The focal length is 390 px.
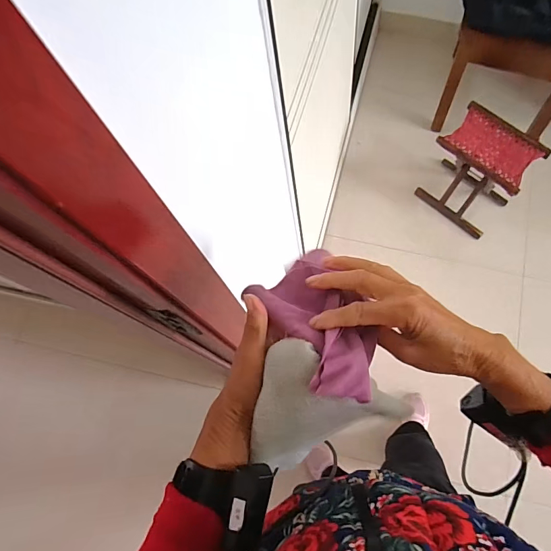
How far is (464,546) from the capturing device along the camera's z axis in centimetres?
21.8

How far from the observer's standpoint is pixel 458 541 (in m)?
0.222

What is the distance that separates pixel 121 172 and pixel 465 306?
149.6cm

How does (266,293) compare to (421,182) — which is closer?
(266,293)

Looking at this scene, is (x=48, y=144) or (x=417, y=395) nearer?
(x=48, y=144)

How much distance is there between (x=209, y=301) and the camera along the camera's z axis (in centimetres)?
47.3

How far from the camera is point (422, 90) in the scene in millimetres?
1796

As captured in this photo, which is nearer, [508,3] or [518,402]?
[518,402]

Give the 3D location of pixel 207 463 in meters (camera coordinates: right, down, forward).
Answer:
(-0.059, 0.174, 0.357)

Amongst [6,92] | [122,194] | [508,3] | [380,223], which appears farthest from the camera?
[380,223]

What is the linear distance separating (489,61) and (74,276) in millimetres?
1525

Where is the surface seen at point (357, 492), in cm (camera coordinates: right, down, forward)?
(6.8, 17.7, 29.7)

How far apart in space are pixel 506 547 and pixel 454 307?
1.403 metres

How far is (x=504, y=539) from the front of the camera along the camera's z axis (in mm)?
233

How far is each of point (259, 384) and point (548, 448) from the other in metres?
0.254

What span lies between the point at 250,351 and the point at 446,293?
139.4cm

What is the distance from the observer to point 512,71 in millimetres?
1306

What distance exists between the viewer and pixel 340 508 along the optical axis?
283mm

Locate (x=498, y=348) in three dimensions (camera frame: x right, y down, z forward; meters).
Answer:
(0.186, 0.061, 0.294)

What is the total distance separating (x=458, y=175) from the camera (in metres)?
1.417

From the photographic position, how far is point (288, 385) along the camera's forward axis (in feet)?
1.088

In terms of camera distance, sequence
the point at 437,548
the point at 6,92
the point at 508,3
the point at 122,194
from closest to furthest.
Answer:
the point at 6,92 < the point at 437,548 < the point at 122,194 < the point at 508,3

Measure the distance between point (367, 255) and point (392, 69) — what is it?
36.70 inches
